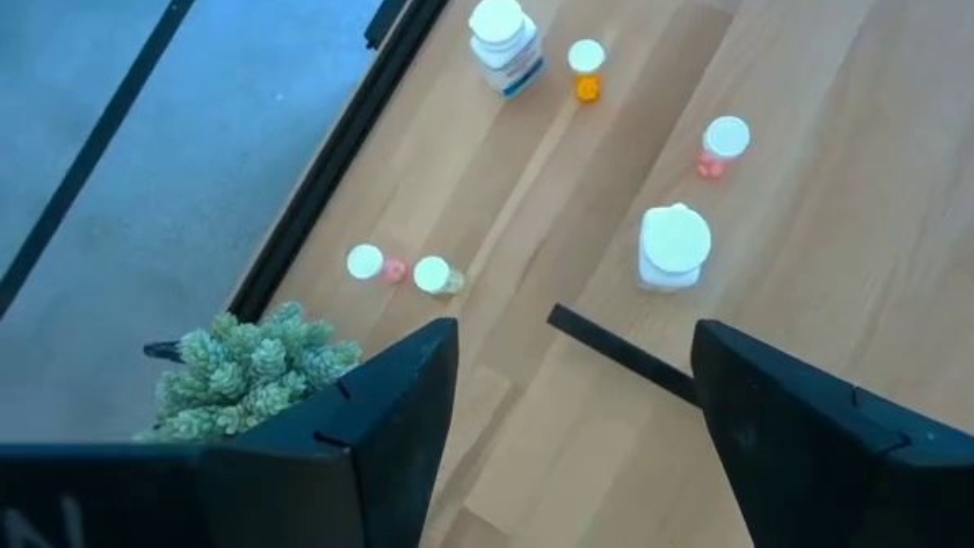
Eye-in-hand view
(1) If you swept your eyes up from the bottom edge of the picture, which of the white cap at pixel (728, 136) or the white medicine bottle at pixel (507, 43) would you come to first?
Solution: the white cap
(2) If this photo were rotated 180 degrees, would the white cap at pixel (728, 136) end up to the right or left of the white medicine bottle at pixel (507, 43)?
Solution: left
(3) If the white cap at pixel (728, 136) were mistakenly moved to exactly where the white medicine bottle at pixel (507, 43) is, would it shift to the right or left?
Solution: left
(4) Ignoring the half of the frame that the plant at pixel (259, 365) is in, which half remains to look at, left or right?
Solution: right
